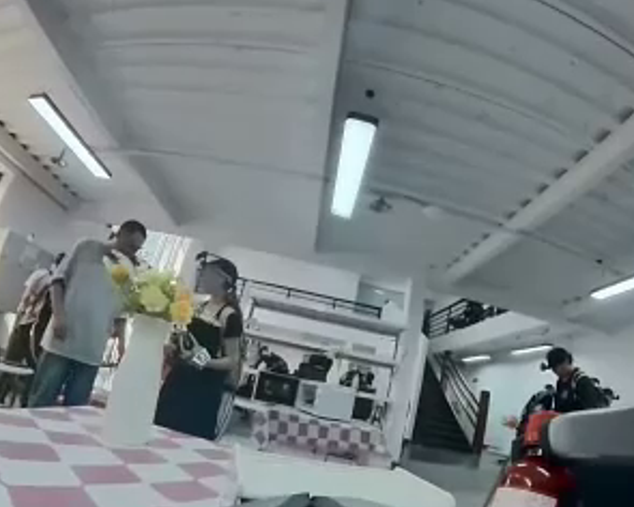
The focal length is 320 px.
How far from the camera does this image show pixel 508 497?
12.5 centimetres

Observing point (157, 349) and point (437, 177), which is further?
point (437, 177)

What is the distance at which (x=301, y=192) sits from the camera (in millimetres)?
3477

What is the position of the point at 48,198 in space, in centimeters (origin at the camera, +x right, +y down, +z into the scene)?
(-367.7, -92.8, 385.9)

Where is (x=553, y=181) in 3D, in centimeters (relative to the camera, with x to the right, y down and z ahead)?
(196.8, -69.0, 244.0)

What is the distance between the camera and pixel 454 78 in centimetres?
196.6

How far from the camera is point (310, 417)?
1963 millimetres

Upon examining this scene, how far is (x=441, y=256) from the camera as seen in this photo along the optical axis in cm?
415.3

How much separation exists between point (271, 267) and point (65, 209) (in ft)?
10.79

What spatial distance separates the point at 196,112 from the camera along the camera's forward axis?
271.0 centimetres

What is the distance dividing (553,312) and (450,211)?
2924 mm

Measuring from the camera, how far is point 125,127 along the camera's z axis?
115.10 inches

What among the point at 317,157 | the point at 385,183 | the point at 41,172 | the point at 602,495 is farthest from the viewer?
the point at 41,172

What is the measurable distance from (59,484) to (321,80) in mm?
2217

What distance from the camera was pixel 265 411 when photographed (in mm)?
1983

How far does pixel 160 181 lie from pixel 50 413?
144.19 inches

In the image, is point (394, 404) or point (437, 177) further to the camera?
point (394, 404)

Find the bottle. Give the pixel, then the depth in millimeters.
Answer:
[523, 495], 119 millimeters
